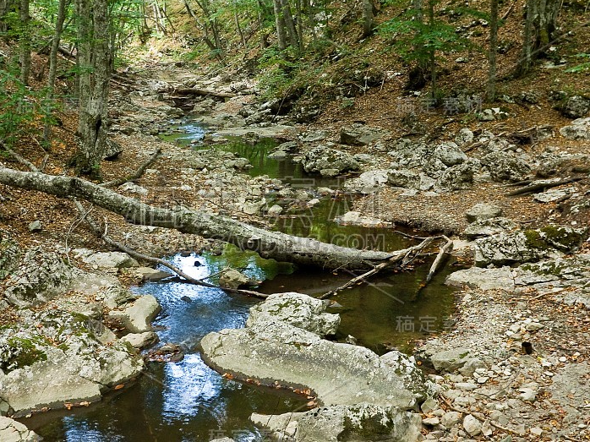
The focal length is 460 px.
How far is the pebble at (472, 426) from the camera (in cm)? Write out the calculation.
Endpoints: (471, 415), (471, 436)
True span ~ 20.7 cm
Span in pixels = 436 - 415 = 21 px
Distance = focal length * true span / span in pixels = 460 * 20.7 / 21 = 453.4 cm
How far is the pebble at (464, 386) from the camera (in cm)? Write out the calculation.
Endpoints: (454, 386), (477, 386)
True span ~ 26.0 cm
Span in pixels = 477 - 454 = 23 px
Distance = focal length * true span / span in pixels = 460 * 26.0 / 23 = 520.0 cm
